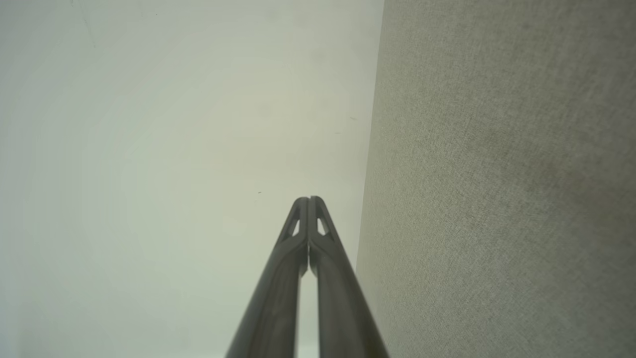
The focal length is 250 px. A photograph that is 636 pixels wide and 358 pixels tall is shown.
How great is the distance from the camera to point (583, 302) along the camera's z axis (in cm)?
10.6

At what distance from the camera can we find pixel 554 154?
0.376 ft

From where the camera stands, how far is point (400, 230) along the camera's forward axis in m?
0.30

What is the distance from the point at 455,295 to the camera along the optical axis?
196mm

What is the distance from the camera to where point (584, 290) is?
0.10 metres

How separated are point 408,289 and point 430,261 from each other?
71 mm

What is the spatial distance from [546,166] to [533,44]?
6.3cm

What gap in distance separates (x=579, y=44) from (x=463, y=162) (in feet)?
0.30

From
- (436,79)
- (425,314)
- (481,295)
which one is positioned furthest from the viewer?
(425,314)

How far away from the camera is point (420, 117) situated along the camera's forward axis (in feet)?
0.79

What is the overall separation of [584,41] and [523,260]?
0.11m

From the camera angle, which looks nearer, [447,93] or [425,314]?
[447,93]

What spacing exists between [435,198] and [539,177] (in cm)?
9.8

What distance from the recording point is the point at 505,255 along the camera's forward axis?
0.15 metres

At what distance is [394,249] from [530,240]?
20.3 centimetres

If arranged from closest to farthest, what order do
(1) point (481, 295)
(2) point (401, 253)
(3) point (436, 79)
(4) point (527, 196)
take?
(4) point (527, 196), (1) point (481, 295), (3) point (436, 79), (2) point (401, 253)

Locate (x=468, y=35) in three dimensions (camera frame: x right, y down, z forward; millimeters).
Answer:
(104, -114, 165)

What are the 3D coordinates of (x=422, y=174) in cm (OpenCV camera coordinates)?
(10.3, -2.4, 24.0)

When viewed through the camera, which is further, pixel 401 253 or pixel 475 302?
pixel 401 253

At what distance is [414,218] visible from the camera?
0.26 metres

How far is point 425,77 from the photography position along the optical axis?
0.740ft

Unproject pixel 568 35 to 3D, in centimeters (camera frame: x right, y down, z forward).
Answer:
(11.3, -7.4, 10.2)

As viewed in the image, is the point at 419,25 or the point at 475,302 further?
the point at 419,25
